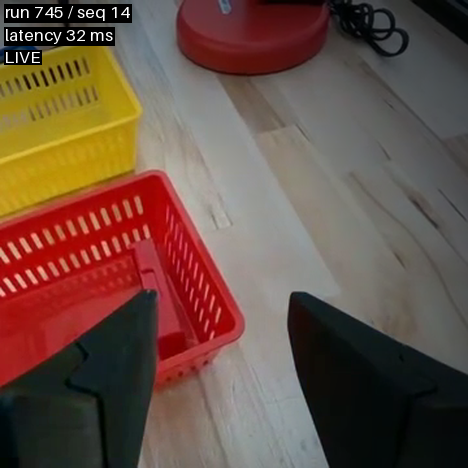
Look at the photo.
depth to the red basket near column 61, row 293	26.9 cm
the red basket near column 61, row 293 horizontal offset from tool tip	left 8.9 cm
